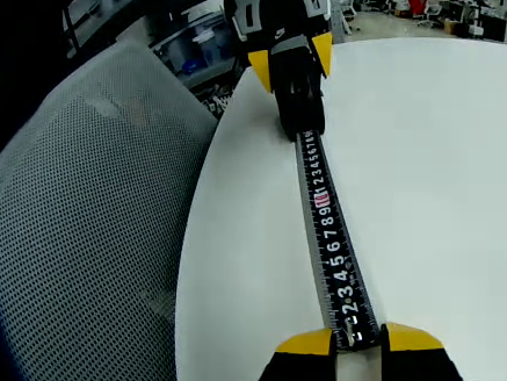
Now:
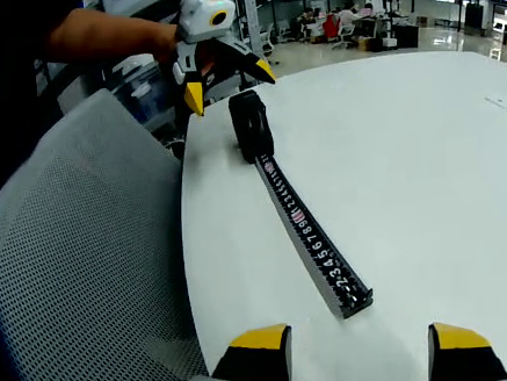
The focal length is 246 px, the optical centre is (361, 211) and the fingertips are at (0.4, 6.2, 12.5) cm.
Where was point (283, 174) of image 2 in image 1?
[324, 154]
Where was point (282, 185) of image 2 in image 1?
[318, 167]
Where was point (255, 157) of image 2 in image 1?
[297, 132]
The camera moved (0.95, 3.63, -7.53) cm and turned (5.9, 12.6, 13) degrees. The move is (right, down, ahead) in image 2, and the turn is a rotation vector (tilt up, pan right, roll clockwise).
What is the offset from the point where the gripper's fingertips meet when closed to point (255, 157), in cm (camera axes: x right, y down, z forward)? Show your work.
Same point in image 1: (297, 132)
Lens distortion: too large to triangulate
Depth ≈ 29.3 cm
Right of the camera ≈ -13.7 cm
Down from the camera ≈ -7.0 cm
Offset = (right, down, depth) - fingertips = (-13.7, -7.0, 29.3) - (0.4, 6.2, 12.5) = (-14.1, -13.2, 16.8) cm
Between the fingers? no
